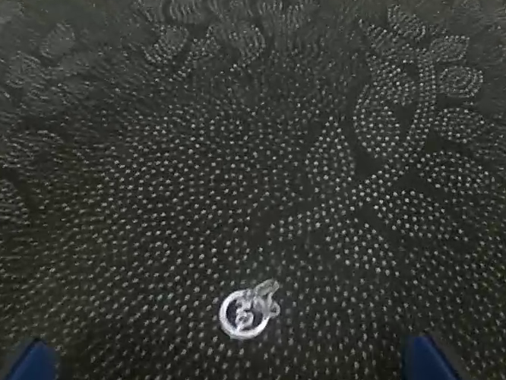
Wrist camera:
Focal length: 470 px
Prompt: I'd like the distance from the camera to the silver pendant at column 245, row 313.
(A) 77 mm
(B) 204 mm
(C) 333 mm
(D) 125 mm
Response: D

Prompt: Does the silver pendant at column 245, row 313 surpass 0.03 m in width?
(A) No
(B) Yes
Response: A

